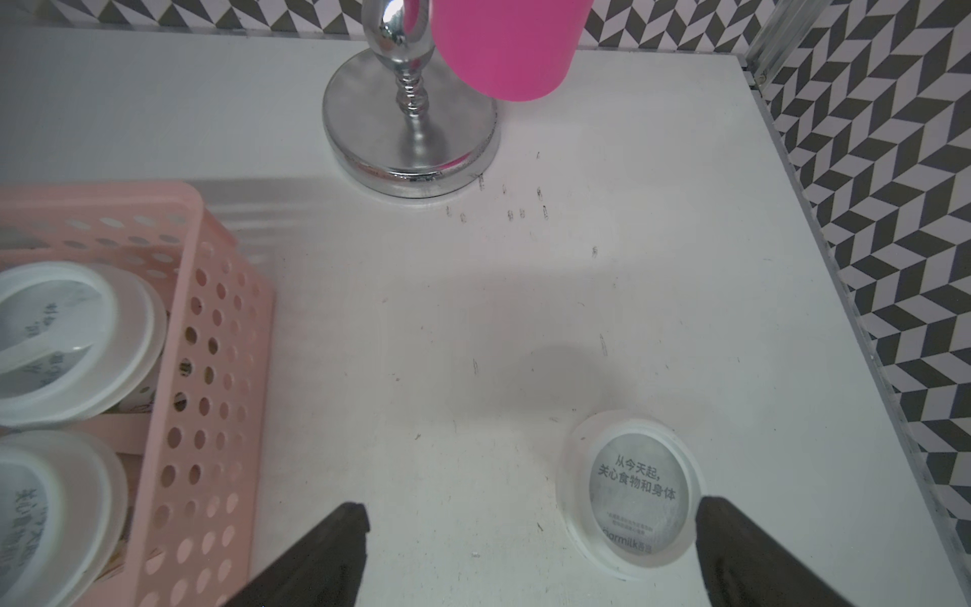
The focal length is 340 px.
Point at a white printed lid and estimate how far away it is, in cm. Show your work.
Position in the image: (628, 479)
Edge pixels: (566, 523), (692, 457)
Apparent size = sqrt((692 - 566)**2 + (523 - 457)**2) = 142 px
Physical size ~ 6.8 cm
Depth = focal length * physical size / apparent size = 340 * 6.8 / 142 = 16.3 cm
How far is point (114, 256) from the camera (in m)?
0.19
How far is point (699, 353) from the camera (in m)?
0.27
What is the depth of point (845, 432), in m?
0.27
